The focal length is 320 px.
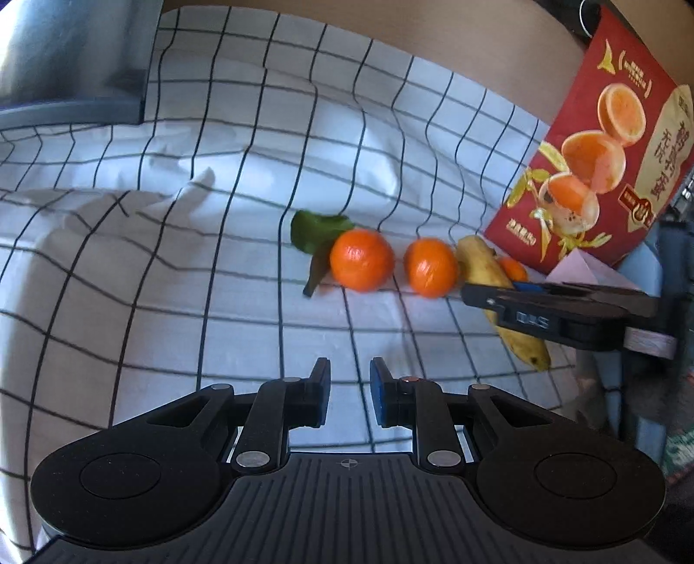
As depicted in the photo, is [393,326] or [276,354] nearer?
[276,354]

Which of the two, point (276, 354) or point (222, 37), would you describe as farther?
point (222, 37)

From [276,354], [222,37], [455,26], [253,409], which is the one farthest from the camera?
[455,26]

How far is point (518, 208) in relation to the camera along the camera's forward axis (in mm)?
338

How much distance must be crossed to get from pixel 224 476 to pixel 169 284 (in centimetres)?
16.6

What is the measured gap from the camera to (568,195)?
0.296m

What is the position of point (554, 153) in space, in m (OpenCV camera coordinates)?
(0.229, -0.147, 0.285)

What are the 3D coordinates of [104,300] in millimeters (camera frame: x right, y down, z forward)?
(-142, 8, 151)

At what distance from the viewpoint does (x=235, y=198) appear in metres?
0.238

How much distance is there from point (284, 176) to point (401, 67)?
0.171 meters

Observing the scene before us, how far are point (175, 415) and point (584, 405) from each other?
0.331 metres

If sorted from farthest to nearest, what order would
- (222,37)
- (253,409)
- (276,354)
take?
(222,37), (276,354), (253,409)

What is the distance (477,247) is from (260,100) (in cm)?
23.1

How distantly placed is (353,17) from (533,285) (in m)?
0.297

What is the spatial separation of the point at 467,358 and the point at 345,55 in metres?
0.296

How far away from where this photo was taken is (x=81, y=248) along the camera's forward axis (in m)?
0.142

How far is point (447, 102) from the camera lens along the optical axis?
0.302m

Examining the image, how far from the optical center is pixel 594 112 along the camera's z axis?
232 millimetres

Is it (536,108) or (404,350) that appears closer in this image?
(404,350)

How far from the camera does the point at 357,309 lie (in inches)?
9.07

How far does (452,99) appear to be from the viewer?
0.299 meters

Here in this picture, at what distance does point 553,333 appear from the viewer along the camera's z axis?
0.517ft

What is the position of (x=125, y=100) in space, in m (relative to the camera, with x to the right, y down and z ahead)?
(-0.133, -0.111, 0.135)
